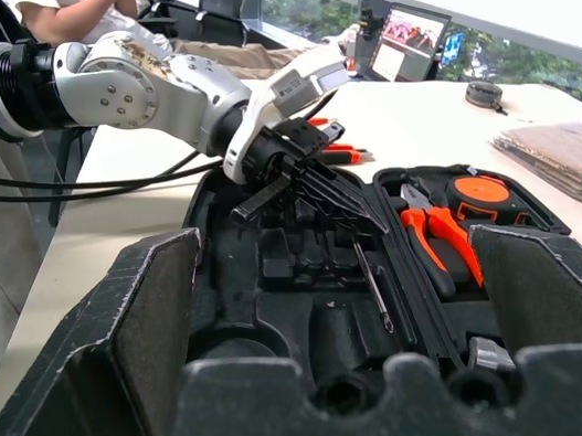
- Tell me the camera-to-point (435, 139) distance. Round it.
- 57 centimetres
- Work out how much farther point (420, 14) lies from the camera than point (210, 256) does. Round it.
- 69 centimetres
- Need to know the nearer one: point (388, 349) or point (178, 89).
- point (388, 349)
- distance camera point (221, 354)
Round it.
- 23 centimetres
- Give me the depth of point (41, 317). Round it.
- 27 centimetres
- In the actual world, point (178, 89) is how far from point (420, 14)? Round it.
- 87 centimetres
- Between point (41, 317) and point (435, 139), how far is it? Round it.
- 48 centimetres
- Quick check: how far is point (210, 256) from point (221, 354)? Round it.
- 8 centimetres
